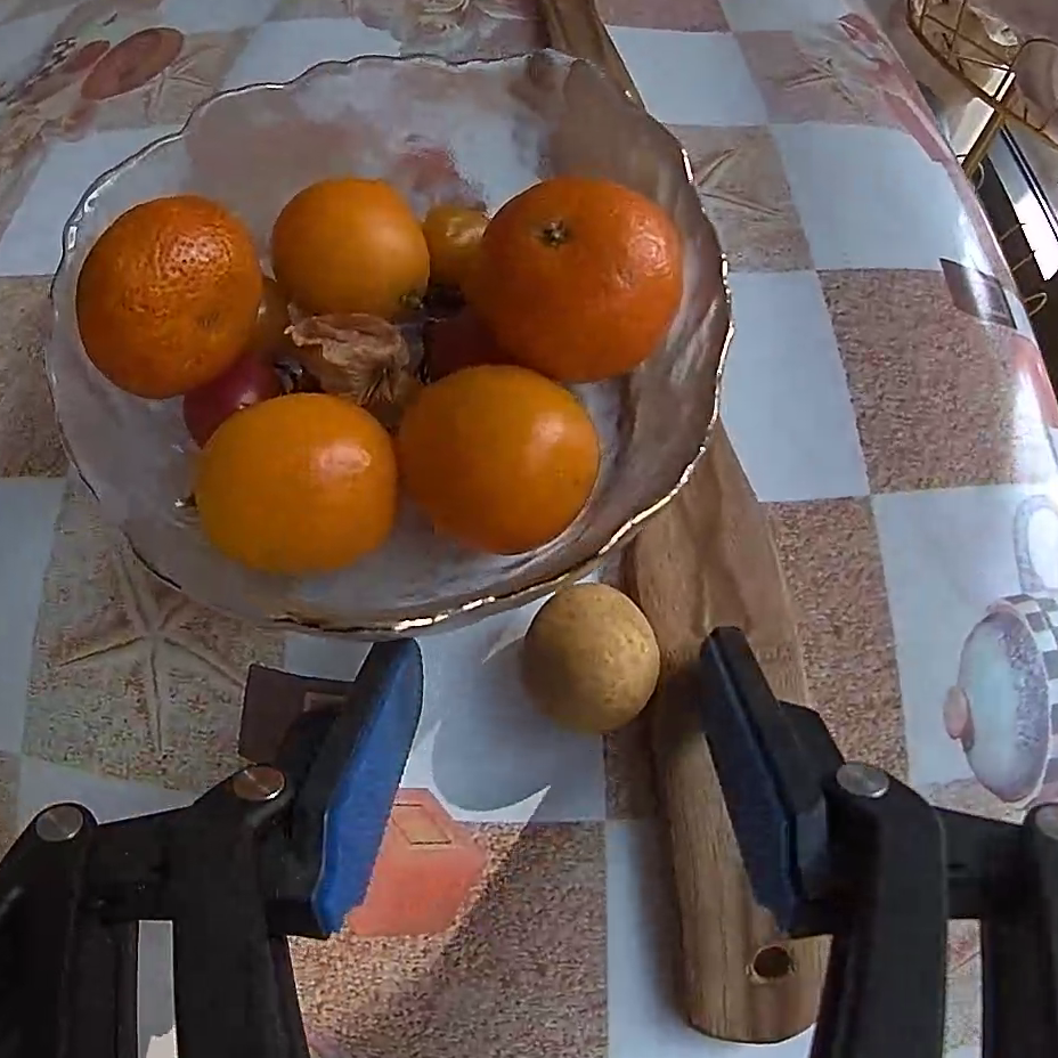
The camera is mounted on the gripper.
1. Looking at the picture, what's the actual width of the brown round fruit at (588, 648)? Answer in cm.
approximately 2.4 centimetres
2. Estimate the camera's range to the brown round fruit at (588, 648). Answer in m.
approximately 0.114 metres
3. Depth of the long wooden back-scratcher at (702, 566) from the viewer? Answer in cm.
approximately 13.5 centimetres
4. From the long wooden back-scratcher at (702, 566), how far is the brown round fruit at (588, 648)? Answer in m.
approximately 0.033 metres
